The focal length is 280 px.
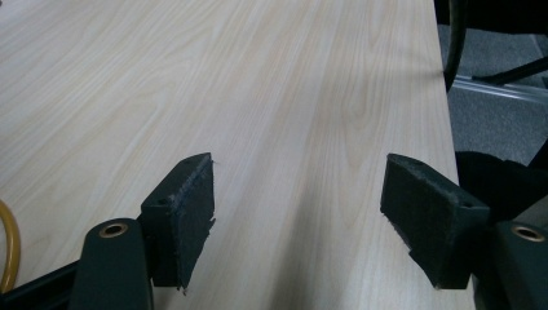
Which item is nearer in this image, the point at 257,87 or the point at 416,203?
the point at 416,203

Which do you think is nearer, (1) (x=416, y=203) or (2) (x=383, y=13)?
(1) (x=416, y=203)

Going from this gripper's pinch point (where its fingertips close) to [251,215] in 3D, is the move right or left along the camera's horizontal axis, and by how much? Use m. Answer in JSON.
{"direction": "left", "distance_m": 0.024}

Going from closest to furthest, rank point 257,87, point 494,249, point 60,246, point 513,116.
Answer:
point 494,249
point 60,246
point 257,87
point 513,116

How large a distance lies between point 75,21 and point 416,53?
36.8cm

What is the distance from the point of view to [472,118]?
3.772ft

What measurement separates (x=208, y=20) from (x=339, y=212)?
0.26 m

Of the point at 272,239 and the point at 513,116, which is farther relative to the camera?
the point at 513,116

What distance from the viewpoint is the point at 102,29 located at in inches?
11.84

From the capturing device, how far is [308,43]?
28.6 cm

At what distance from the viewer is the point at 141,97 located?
23.7cm

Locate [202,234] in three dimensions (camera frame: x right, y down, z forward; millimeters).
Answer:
(-23, 25, 89)

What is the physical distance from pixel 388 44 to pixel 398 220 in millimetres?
248

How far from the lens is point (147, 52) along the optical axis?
0.903 ft

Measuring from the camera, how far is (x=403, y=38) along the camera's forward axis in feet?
0.96

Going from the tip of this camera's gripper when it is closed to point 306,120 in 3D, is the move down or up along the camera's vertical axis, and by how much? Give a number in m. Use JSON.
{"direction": "up", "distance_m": 0.035}

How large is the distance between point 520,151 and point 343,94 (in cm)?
118.7

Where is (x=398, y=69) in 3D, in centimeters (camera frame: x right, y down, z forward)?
(11.7, -8.1, 26.2)

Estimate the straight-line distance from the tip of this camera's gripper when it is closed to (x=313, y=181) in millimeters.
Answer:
77

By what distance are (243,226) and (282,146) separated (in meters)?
0.07

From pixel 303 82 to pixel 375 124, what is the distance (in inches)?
2.91

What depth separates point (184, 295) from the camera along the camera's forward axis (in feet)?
0.48

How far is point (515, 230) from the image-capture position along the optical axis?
0.07m

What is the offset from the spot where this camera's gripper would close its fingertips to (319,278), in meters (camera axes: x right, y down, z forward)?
(0.015, 0.059, 0.038)

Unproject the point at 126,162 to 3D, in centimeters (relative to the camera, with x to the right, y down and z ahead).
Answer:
(-10.5, 0.5, 19.7)

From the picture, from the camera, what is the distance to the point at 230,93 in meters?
0.24

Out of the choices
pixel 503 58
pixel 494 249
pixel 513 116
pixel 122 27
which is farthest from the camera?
pixel 503 58
